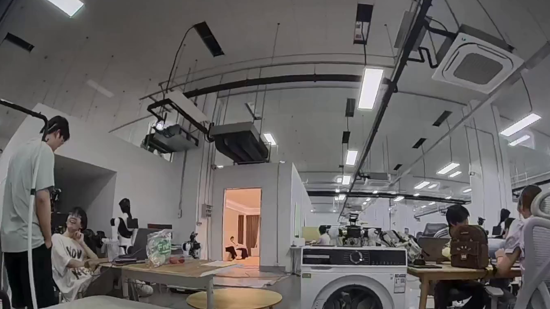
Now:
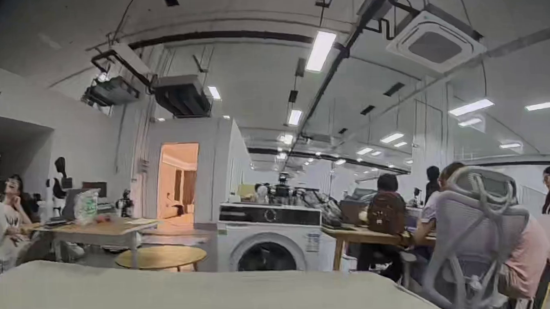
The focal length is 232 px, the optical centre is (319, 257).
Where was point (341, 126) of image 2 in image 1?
[396, 162]
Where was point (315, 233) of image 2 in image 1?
[402, 273]
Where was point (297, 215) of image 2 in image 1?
[383, 256]
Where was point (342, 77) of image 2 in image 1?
[392, 112]
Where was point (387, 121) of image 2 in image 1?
[441, 151]
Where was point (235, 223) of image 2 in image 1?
[319, 266]
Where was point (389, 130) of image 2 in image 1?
[444, 160]
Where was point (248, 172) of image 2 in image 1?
[308, 215]
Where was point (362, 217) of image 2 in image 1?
[446, 253]
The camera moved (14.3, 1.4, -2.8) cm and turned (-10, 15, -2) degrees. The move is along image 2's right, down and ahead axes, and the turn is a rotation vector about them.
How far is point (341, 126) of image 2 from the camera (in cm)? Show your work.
In image 1: (396, 162)
Lens distortion: too large to triangulate
Depth by eye: about 764.3 cm
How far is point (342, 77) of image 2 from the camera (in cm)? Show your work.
In image 1: (392, 112)
Lens distortion: too large to triangulate
Depth by eye: about 574.3 cm
